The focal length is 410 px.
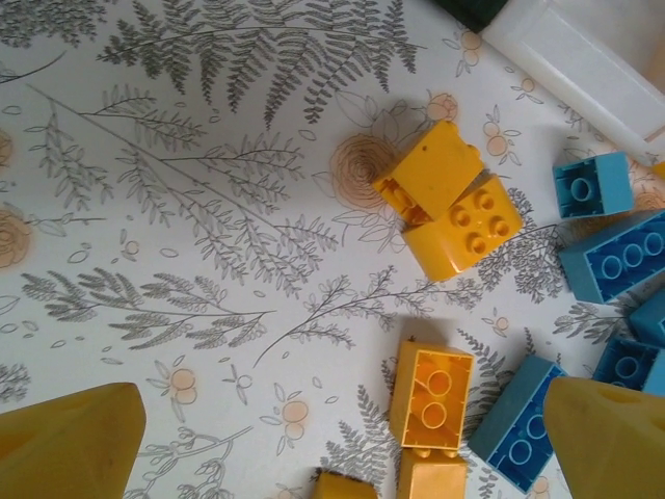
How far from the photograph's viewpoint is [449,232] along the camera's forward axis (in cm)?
20.4

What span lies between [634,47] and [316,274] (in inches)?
9.57

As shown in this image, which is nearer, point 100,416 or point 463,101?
point 100,416

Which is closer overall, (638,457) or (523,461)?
(638,457)

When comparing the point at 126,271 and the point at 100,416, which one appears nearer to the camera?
the point at 100,416

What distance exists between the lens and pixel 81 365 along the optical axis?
0.608ft

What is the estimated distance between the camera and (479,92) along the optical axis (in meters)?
0.229

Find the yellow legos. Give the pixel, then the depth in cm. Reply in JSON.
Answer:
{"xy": [447, 198], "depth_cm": 19.0}

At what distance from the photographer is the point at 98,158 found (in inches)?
7.36

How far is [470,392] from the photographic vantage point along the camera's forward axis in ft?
0.748

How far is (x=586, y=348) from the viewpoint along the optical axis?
0.804 ft

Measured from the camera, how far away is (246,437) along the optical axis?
0.201 meters

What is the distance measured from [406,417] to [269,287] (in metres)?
0.092

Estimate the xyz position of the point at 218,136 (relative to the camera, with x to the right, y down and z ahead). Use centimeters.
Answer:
(-5.8, -5.6, 19.9)

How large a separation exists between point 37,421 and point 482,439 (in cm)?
20.8

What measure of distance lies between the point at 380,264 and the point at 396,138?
68 mm

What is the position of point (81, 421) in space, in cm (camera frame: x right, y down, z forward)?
(-4.7, 3.2, 7.4)

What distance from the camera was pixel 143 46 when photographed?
19.1cm
